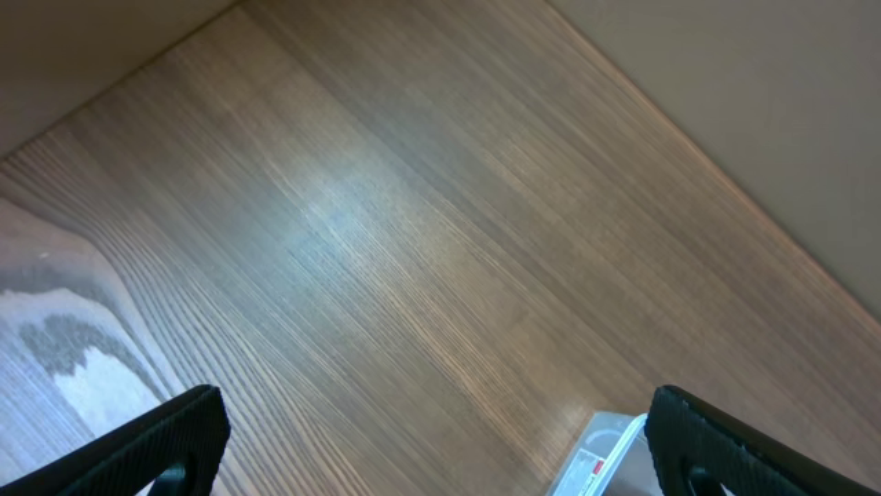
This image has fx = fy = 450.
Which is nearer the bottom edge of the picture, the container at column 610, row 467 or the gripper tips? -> The container at column 610, row 467
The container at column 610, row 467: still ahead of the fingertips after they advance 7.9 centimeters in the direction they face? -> Yes
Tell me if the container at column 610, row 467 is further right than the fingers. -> Yes
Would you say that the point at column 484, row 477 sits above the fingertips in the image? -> No
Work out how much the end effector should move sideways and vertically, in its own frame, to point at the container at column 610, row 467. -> 13.0 centimeters right and 22.8 centimeters down
